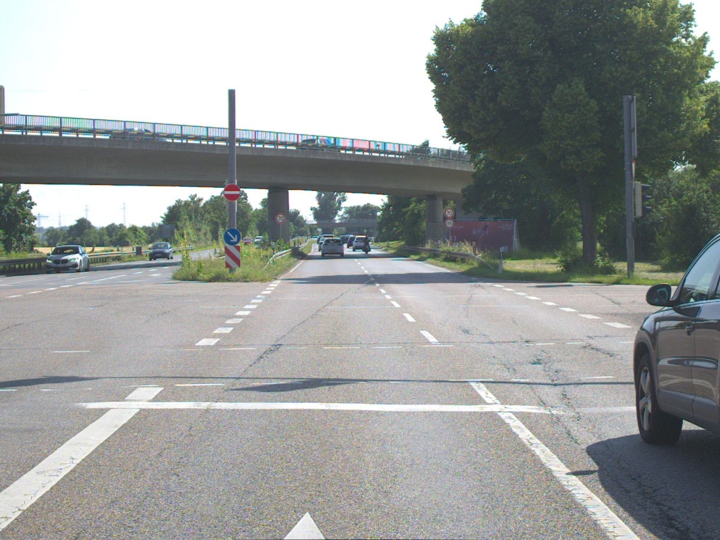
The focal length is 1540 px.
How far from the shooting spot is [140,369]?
17351 mm

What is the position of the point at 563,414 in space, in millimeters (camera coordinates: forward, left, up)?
(13400, -1764, -1249)

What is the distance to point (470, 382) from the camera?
1605 cm

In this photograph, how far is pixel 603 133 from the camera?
195ft

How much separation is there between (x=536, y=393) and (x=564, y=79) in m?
47.3

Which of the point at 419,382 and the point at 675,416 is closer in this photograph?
the point at 675,416

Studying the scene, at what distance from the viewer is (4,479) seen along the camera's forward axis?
31.0 ft

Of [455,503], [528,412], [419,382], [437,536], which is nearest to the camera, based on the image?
[437,536]

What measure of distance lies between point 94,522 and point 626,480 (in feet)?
11.6

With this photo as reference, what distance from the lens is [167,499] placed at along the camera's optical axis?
8.82 meters

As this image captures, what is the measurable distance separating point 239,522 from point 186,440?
10.9 feet

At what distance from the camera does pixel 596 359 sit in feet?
62.6

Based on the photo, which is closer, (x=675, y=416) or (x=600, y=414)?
(x=675, y=416)

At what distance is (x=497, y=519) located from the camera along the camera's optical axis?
835 cm

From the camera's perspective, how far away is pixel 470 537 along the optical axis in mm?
7815

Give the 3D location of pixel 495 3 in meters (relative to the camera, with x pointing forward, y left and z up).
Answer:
(65.70, -5.78, 11.26)

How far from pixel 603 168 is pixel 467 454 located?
50.5 meters

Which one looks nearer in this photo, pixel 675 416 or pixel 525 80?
pixel 675 416

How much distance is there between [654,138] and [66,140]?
32904 millimetres

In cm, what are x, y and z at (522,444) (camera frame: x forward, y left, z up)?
(1132, -119, -127)

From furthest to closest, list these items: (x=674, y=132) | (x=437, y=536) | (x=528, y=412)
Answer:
(x=674, y=132) > (x=528, y=412) > (x=437, y=536)

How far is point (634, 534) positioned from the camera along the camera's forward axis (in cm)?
799

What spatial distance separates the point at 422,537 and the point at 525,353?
1248 cm
